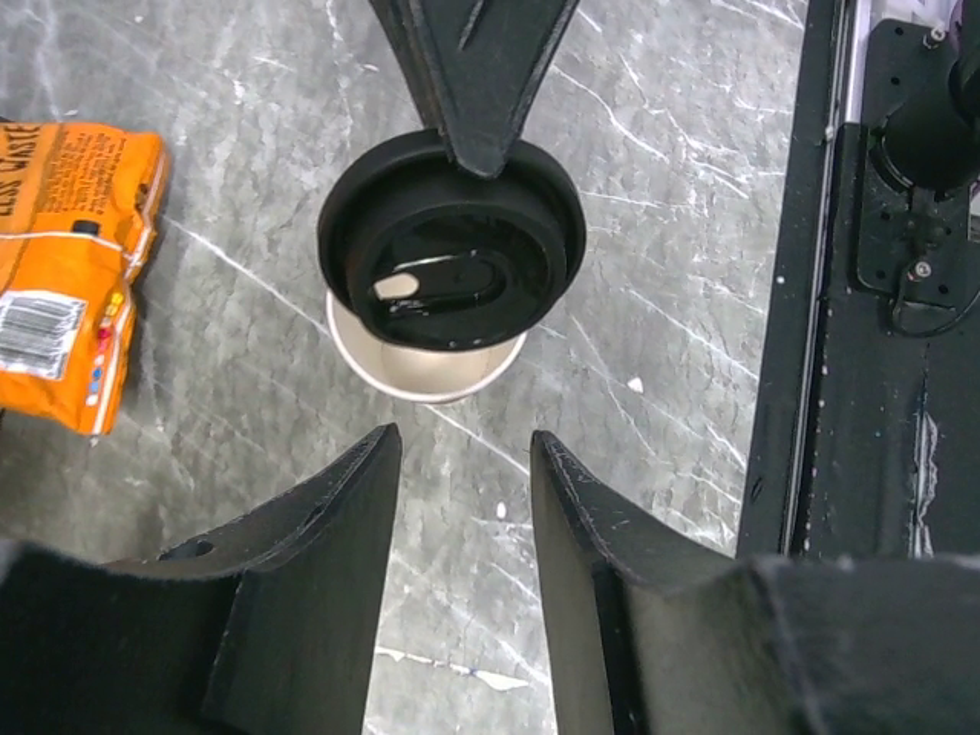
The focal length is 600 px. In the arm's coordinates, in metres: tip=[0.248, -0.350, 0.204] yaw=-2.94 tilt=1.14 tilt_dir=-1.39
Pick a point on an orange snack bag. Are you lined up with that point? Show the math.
Orange snack bag: at (83, 184)
Spot straight below the gripper: (463, 490)
Gap right in the image ≈ -0.197 m
Gap up in the image ≈ 0.145 m
Image right, in the arm's axes = (cos(yaw), sin(yaw)) = (cos(-2.94), sin(-2.94)) = (-0.980, -0.200)
Image up, in the arm's axes = (-sin(yaw), cos(yaw)) = (0.200, -0.980)
Move = gap right * image right + gap up * image up = -0.197 * (-0.980, -0.200) + 0.145 * (0.200, -0.980) = (0.222, -0.103) m
Target = tip + move = (0.248, -0.350) + (0.222, -0.103) = (0.470, -0.453) m
Length of the move = sqrt(0.222^2 + (-0.103)^2) = 0.245 m
Lined up (within 0.02 m)? 0.245 >= 0.02, so no
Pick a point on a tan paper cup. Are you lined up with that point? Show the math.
Tan paper cup: at (420, 375)
Spot straight below the gripper: (463, 490)
Gap right in the image ≈ -0.019 m
Gap up in the image ≈ 0.043 m
Image right, in the arm's axes = (cos(yaw), sin(yaw)) = (cos(-2.94), sin(-2.94)) = (-0.980, -0.200)
Image up, in the arm's axes = (-sin(yaw), cos(yaw)) = (0.200, -0.980)
Move = gap right * image right + gap up * image up = -0.019 * (-0.980, -0.200) + 0.043 * (0.200, -0.980) = (0.027, -0.038) m
Target = tip + move = (0.248, -0.350) + (0.027, -0.038) = (0.275, -0.388) m
Length of the move = sqrt(0.027^2 + (-0.038)^2) = 0.047 m
Lined up (within 0.02 m)? 0.047 >= 0.02, so no
